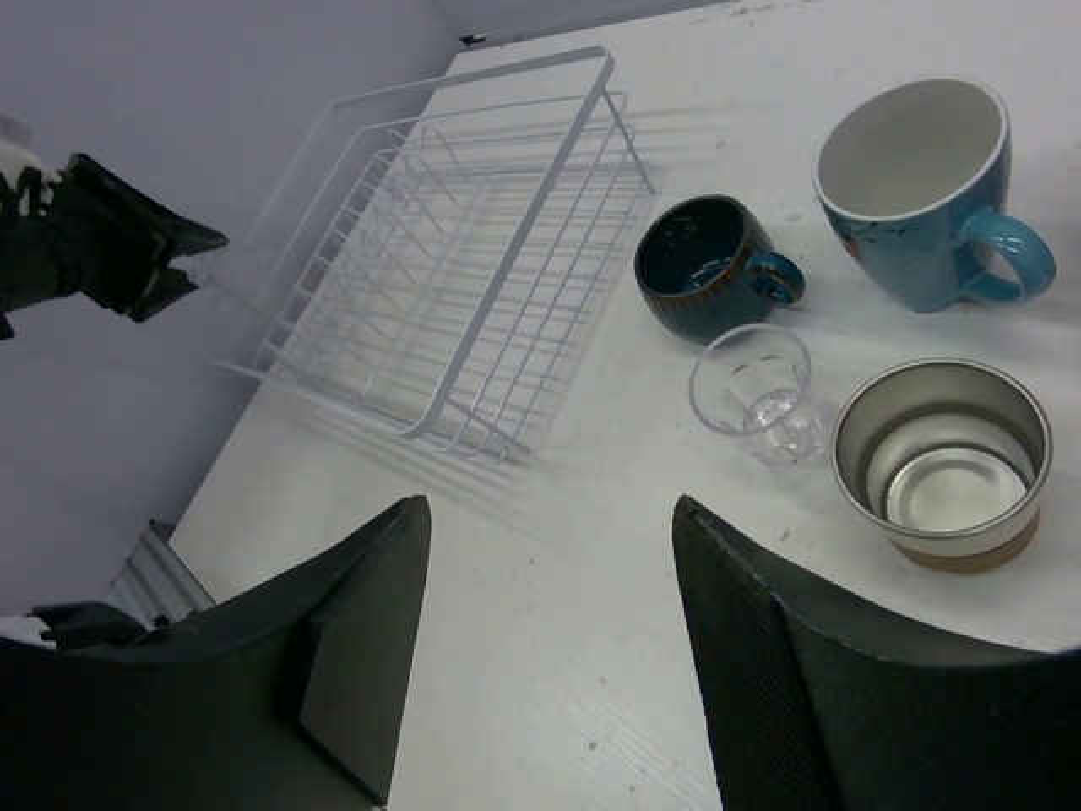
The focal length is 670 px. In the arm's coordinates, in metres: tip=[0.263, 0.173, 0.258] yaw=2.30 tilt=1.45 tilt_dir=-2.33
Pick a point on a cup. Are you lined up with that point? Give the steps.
Cup: pixel (914, 169)
Going straight down, the gripper lands at: (833, 670)
Offset right in the picture ≈ 0.106 m
Offset up in the picture ≈ 0.214 m
Picture right, in the arm's axes = (cos(yaw), sin(yaw)) = (cos(2.30), sin(2.30)) = (-0.666, 0.746)
Picture up, in the arm's axes = (-sin(yaw), cos(yaw)) = (-0.746, -0.666)
Move = offset right · picture right + offset up · picture up = 0.106 · (-0.666, 0.746) + 0.214 · (-0.746, -0.666) = (-0.230, -0.063) m
Target = tip + move = (0.263, 0.173) + (-0.230, -0.063) = (0.033, 0.110) m
Distance to move = √((-0.230)² + (-0.063)²) = 0.238 m
Lined up (within 0.02 m)? 0.238 ≥ 0.02, so no
